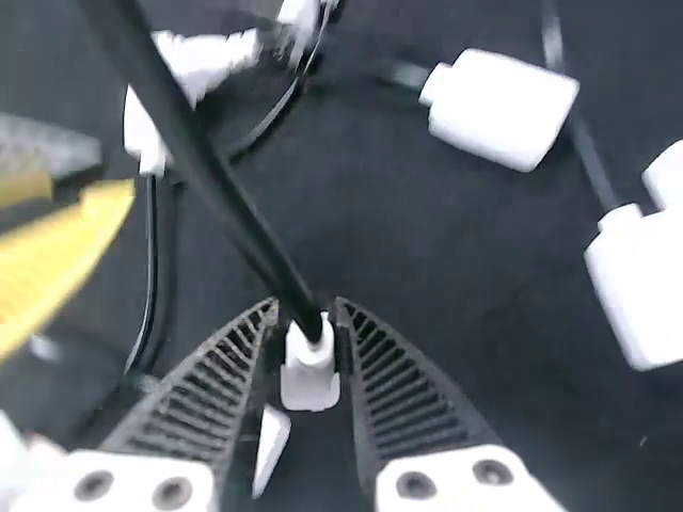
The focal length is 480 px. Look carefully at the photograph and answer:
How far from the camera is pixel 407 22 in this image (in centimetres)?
23.4

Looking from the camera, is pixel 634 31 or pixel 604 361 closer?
pixel 604 361

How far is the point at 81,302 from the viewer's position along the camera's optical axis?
9.31 inches

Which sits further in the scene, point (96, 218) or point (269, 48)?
point (269, 48)

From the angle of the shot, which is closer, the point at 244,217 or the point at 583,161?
the point at 244,217

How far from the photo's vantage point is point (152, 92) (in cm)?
6.8

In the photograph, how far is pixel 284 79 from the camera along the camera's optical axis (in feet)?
0.79

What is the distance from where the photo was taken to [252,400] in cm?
9.5

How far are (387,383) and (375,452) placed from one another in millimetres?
17

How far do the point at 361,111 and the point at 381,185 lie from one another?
0.128 feet

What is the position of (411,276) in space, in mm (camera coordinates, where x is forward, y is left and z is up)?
(203, -32, -12)

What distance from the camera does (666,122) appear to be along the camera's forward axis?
0.20 m

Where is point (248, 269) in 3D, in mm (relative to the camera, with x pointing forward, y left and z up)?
(221, 40, -9)

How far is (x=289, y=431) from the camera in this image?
0.20 metres

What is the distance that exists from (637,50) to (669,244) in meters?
0.09

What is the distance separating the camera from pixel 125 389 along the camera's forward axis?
22.0 centimetres
